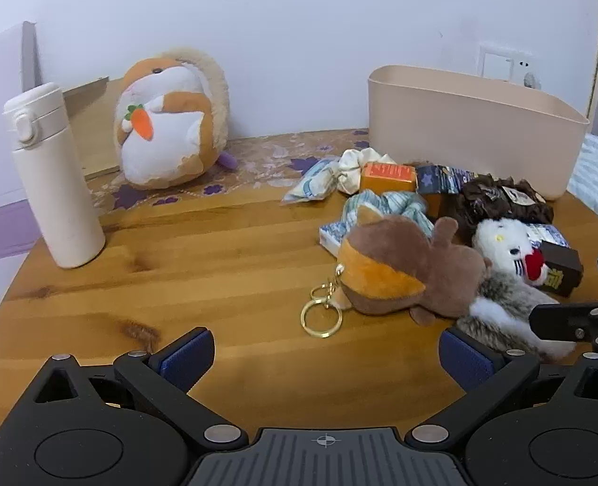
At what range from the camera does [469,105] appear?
0.337 meters

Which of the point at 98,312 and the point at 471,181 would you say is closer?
the point at 98,312

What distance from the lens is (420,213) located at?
274 millimetres

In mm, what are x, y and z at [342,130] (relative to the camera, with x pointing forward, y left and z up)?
(585, -73, 194)

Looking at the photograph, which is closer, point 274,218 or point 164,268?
point 164,268

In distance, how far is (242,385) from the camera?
20.6 cm

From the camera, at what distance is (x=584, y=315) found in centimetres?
11.5

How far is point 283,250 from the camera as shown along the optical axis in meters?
0.317

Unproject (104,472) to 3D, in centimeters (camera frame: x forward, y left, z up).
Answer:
(4.5, 3.5, -4.0)

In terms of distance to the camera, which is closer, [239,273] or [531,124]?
[239,273]

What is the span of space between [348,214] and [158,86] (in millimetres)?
267

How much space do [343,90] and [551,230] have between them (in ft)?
1.334

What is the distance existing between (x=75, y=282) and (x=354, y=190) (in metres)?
0.308

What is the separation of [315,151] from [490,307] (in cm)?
36.8

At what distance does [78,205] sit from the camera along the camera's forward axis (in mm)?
292

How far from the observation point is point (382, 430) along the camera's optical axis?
0.061 m

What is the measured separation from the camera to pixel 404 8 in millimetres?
477
